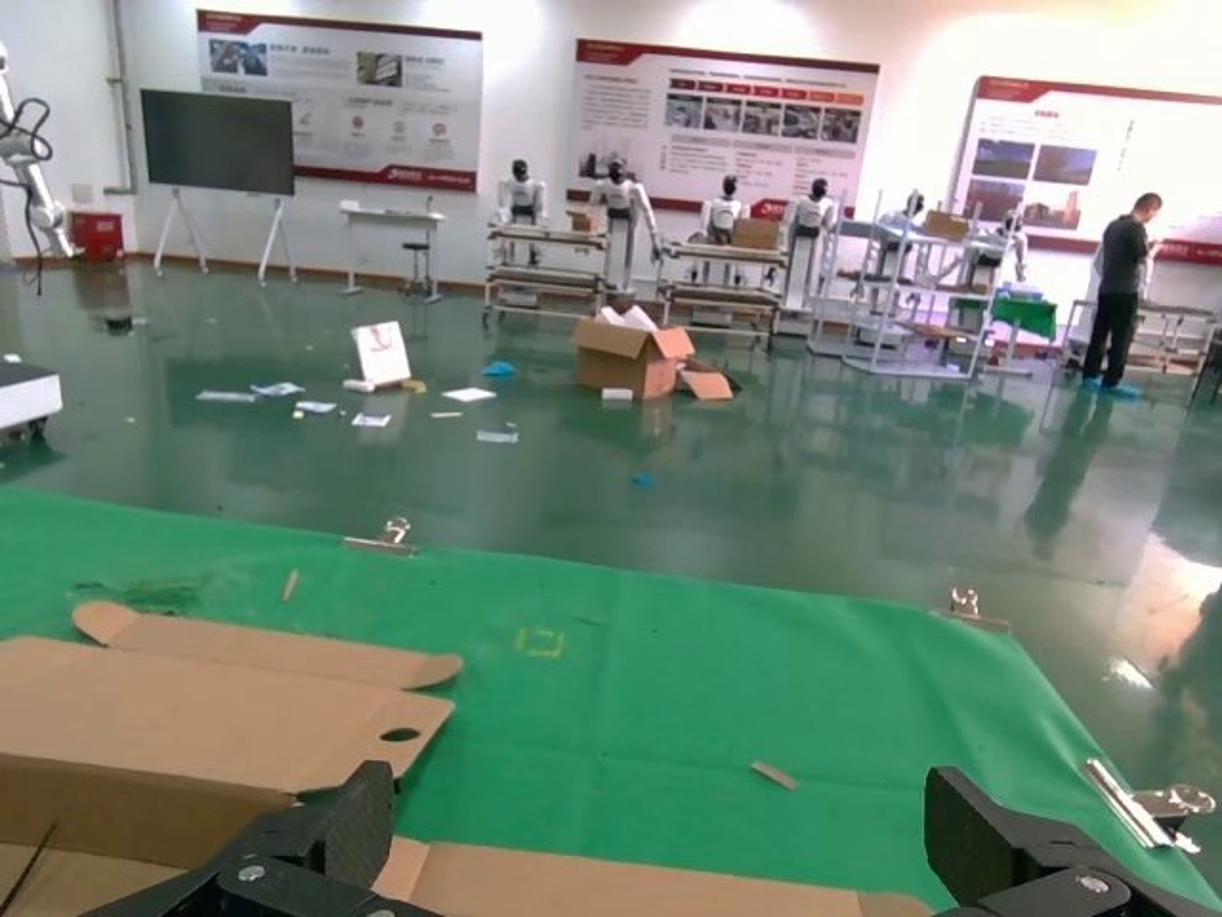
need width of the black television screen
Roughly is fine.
28 inches

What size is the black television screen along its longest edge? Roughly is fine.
45 inches

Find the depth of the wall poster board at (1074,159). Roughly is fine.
208 inches

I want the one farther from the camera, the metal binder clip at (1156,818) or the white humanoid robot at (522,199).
The white humanoid robot

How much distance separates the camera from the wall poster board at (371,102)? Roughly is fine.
228 inches

